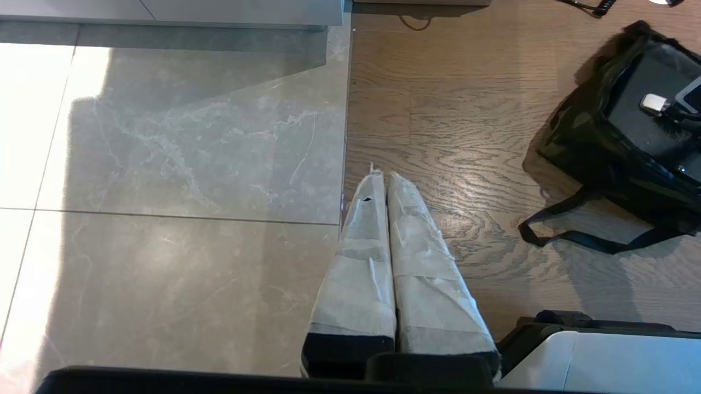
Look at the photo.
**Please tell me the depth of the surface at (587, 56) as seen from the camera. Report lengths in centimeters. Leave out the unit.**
71.2

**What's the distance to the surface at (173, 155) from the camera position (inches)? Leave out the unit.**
26.4

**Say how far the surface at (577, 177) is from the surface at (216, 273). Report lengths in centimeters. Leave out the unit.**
68.8

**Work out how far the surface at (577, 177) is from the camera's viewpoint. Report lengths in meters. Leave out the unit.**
0.650

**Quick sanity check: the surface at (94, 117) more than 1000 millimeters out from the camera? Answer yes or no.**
No.

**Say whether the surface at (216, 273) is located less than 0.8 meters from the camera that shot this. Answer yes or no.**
Yes.

